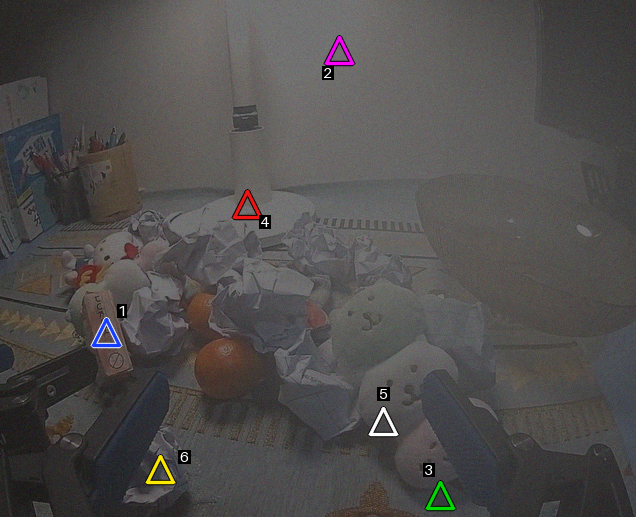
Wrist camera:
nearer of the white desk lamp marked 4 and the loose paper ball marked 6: loose paper ball
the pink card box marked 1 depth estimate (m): 0.162
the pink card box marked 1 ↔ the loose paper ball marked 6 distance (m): 0.093
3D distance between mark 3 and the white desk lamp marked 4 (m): 0.381
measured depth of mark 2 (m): 0.375
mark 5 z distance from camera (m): 0.140
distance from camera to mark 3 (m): 0.124
